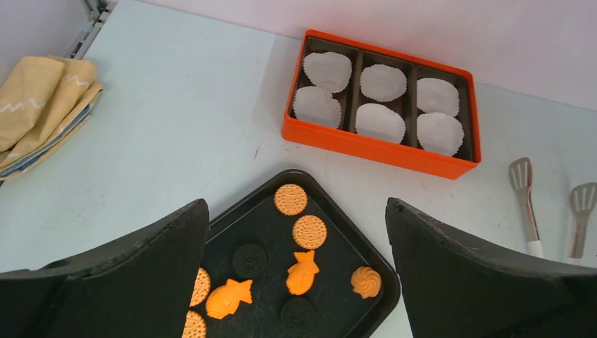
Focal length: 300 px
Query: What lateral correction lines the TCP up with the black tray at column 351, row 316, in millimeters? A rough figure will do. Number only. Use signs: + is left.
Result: -70
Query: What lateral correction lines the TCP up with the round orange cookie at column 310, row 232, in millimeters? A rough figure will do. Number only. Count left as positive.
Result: -16
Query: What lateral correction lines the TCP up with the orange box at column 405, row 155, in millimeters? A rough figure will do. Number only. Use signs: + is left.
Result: -167
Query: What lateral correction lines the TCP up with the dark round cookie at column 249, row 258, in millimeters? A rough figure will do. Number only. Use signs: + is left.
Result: 65
